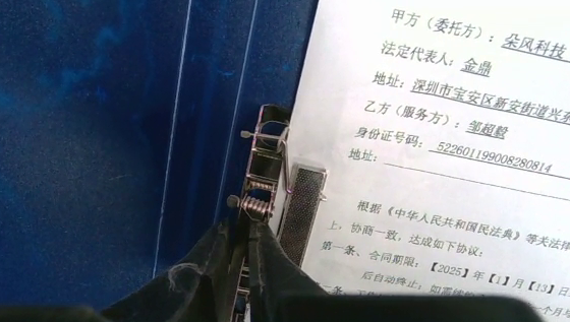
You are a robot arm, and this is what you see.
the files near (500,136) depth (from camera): 146 millimeters
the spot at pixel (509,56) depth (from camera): 137 millimeters
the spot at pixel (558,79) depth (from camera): 140 millimeters
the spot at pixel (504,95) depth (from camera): 141 millimeters
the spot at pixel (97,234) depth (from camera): 155 millimeters
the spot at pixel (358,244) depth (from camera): 159 millimeters
